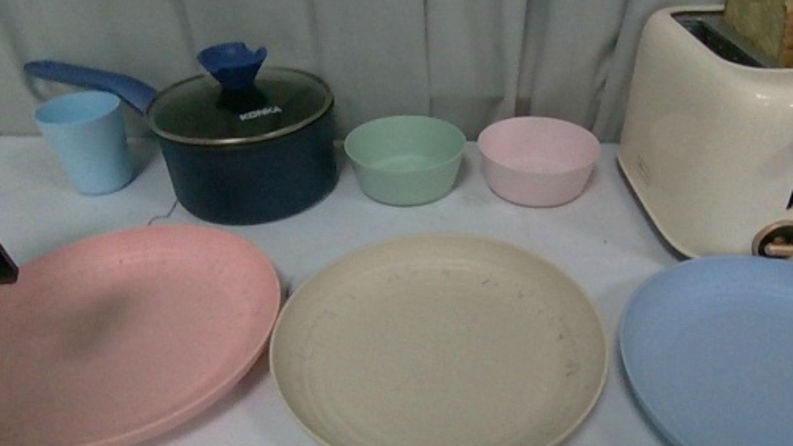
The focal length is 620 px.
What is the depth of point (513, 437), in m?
0.382
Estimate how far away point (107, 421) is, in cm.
33.9
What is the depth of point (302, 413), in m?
0.372
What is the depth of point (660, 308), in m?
0.466
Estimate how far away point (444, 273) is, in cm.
50.3
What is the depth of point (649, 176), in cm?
56.9
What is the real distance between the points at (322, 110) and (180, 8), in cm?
17.6
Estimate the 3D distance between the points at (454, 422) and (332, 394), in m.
0.082
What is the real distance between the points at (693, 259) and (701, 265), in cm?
0.8
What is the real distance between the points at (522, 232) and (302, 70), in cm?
28.4
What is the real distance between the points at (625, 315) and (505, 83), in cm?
30.3
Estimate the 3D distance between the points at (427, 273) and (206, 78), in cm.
29.9
